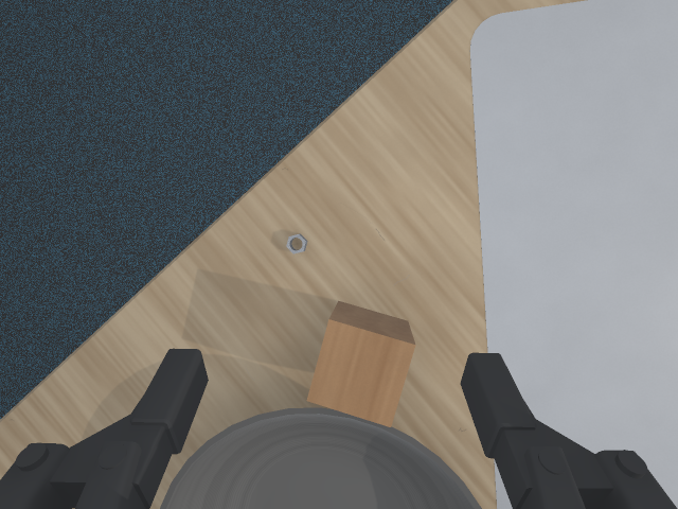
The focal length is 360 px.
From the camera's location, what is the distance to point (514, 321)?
0.611ft

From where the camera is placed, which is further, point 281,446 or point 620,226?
point 281,446

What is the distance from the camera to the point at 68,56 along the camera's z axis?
3.197 ft

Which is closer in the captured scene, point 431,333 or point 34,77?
point 431,333

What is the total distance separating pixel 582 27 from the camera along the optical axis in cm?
17.2

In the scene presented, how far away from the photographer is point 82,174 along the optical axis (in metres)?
1.00

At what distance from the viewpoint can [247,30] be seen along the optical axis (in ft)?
3.01

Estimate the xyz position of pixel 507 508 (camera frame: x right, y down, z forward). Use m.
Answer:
(0.092, 0.138, 0.194)

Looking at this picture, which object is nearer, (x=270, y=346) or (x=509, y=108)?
(x=509, y=108)

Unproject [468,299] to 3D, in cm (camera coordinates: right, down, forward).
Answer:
(6.8, 2.4, 18.8)

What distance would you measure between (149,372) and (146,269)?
2.940 feet

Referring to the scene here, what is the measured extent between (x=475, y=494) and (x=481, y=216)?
0.497ft

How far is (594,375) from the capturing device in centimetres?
18.4

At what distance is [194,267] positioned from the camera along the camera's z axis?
7.99 inches

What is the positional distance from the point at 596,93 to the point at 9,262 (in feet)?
4.59

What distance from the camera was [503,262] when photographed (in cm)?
18.4

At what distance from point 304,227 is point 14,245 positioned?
4.105ft
